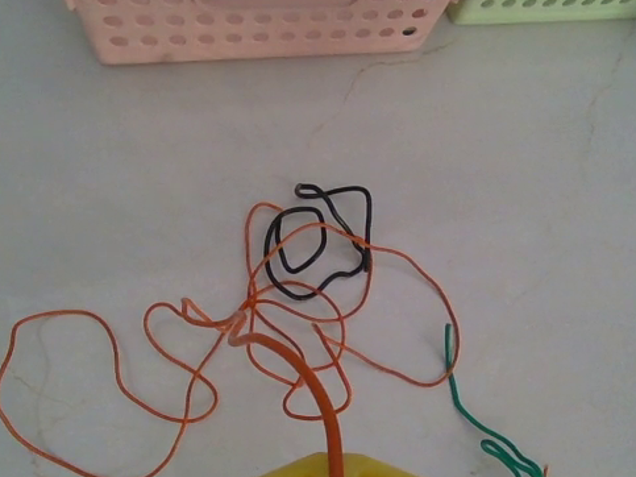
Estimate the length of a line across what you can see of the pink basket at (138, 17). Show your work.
Real size ≈ 18.8 cm
Edges: (80, 18), (439, 18)
Size in the image = 439 − 80 = 359 px
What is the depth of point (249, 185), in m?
0.286
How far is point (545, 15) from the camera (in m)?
0.338
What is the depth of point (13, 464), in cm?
23.6
